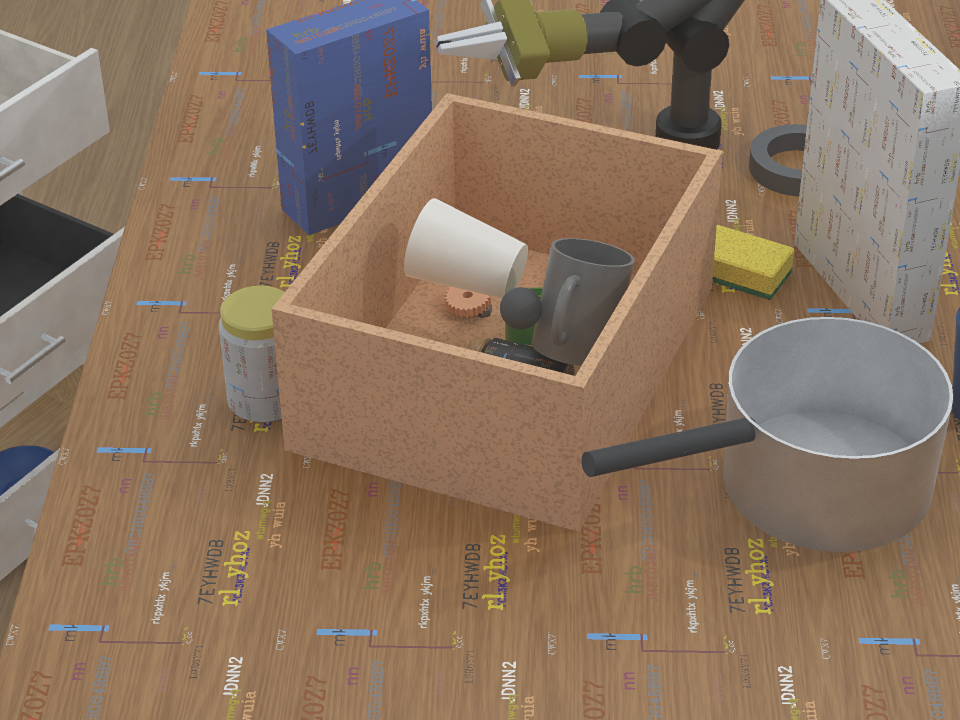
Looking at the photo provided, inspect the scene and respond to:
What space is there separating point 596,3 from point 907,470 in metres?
1.028

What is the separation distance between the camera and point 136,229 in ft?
7.274

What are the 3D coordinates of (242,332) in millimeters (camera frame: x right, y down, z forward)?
(-222, -26, 1890)

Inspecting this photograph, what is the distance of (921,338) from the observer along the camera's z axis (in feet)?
6.702

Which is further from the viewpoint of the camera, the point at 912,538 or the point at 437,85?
the point at 437,85

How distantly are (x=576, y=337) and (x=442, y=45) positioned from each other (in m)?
0.425

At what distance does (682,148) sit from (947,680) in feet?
2.009

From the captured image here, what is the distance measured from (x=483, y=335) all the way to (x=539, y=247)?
0.157 meters

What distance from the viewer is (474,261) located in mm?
1941

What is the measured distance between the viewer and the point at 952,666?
5.595ft

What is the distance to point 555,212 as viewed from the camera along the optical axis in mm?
2131

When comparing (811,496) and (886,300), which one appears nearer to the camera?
(811,496)

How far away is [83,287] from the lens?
2.885 meters

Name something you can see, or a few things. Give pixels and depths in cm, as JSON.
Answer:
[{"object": "gear", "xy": [466, 302], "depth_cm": 207.4}, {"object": "mug", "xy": [579, 297], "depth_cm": 186.8}]

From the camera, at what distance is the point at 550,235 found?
215.2 cm

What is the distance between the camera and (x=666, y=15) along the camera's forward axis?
2216mm

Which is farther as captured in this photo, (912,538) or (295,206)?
(295,206)

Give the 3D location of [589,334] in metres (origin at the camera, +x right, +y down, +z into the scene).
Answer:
(0.102, -0.024, 1.880)
